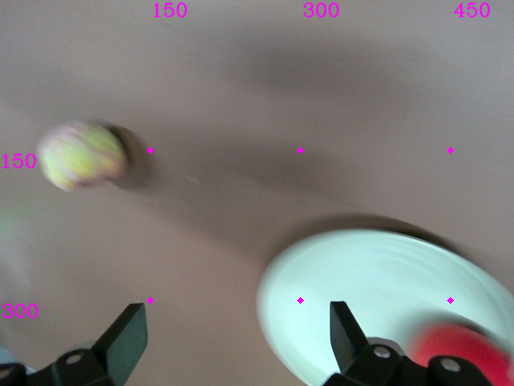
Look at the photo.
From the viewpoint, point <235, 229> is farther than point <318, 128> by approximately 76mm.
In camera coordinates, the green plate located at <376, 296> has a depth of 294mm.
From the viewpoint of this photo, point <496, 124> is 213mm away.
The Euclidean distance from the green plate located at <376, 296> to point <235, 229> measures 157mm.
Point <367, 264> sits 285mm from the camera.
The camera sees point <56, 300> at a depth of 565mm.
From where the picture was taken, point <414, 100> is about 227mm away.
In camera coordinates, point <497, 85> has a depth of 205mm.
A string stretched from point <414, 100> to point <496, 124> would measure 56mm.
